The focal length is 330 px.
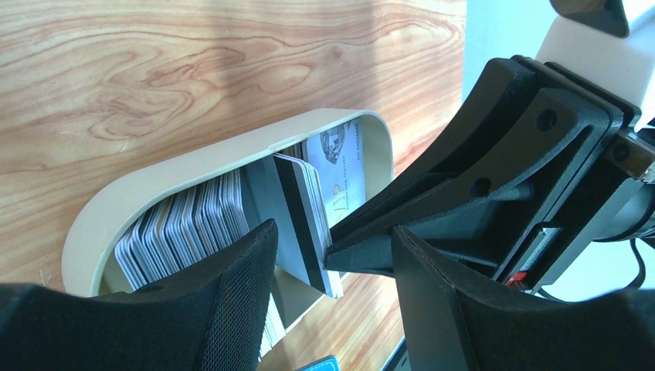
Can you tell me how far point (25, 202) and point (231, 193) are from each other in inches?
2.81

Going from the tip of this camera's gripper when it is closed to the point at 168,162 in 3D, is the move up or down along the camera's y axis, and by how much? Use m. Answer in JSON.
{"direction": "up", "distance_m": 0.030}

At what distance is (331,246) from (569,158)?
0.103 metres

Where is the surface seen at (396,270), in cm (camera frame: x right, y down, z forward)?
(2.4, 3.1, 12.9)

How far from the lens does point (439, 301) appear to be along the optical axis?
7.9 cm

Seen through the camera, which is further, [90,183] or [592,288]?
[592,288]

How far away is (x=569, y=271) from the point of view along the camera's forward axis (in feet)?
1.674

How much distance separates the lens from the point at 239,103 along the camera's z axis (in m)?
0.180

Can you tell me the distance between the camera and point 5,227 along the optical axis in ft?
0.378

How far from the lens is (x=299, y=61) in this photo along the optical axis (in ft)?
0.681

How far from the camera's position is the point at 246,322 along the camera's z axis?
4.12 inches

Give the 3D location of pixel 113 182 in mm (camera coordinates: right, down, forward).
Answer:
(-87, -2, 131)

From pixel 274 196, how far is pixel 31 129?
9.5 centimetres

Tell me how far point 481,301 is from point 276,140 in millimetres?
116

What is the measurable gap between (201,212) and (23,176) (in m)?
0.062

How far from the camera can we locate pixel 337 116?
189 millimetres

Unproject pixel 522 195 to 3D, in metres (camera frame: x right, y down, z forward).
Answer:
(0.074, 0.002, 0.130)

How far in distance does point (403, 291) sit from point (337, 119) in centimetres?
10.0

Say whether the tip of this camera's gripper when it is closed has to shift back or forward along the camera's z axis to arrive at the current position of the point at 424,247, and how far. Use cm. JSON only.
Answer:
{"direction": "back", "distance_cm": 3.9}

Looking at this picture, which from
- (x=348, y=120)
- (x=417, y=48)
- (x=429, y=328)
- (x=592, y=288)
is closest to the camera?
(x=429, y=328)

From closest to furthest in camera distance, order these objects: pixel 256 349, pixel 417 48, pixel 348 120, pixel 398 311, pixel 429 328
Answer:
pixel 429 328 → pixel 256 349 → pixel 348 120 → pixel 417 48 → pixel 398 311

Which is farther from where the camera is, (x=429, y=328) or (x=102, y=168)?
(x=102, y=168)

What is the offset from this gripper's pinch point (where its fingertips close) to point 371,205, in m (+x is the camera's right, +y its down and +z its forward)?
(0.019, -0.010, 0.017)

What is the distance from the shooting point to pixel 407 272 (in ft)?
0.366

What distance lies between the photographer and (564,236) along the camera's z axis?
0.460 feet

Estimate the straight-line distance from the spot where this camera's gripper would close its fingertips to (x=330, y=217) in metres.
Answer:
0.061

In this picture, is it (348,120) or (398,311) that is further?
(398,311)
